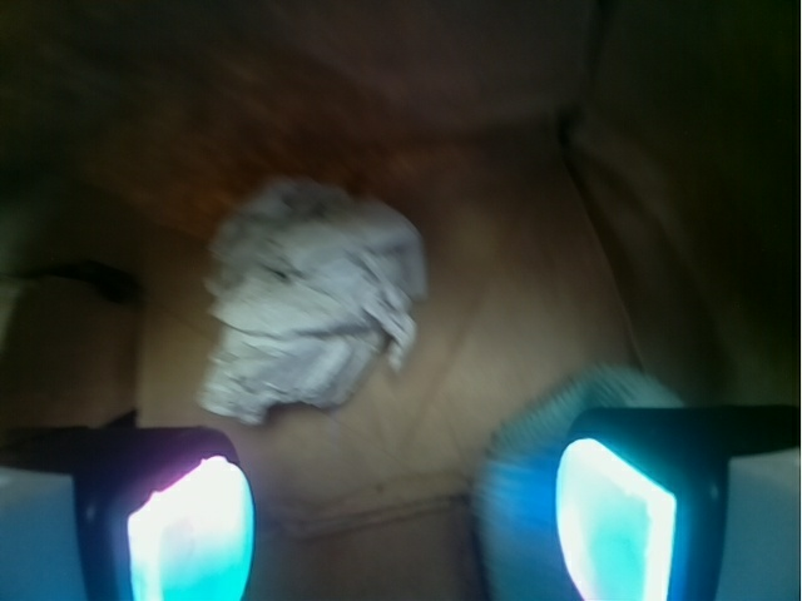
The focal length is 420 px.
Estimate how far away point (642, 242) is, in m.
0.108
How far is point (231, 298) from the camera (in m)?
0.099
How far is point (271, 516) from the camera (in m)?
0.119
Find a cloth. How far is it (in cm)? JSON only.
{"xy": [316, 284], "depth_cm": 9.7}
